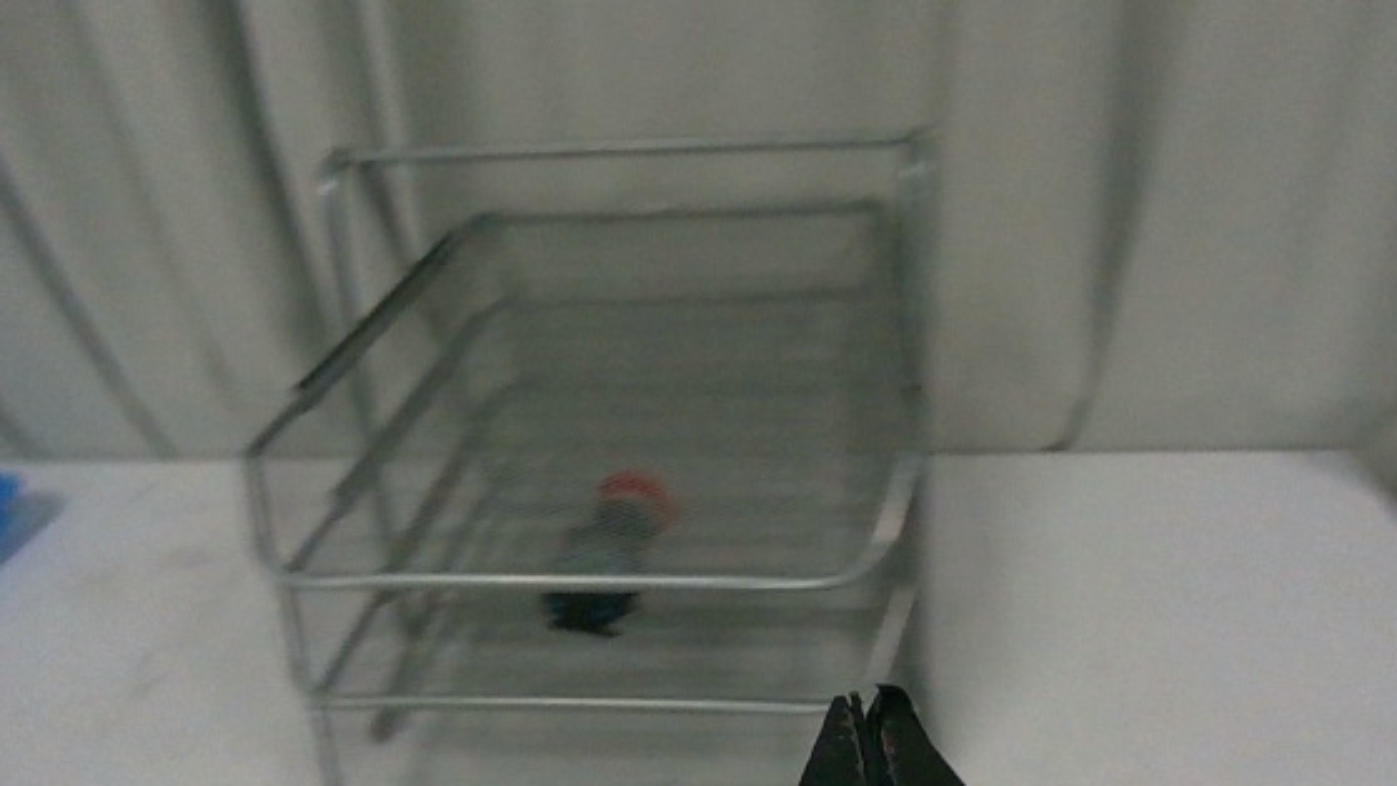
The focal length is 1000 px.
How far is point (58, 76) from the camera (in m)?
0.570
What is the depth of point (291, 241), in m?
0.623
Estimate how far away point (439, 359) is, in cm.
54.8
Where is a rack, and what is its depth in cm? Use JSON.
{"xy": [394, 486], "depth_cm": 51.1}
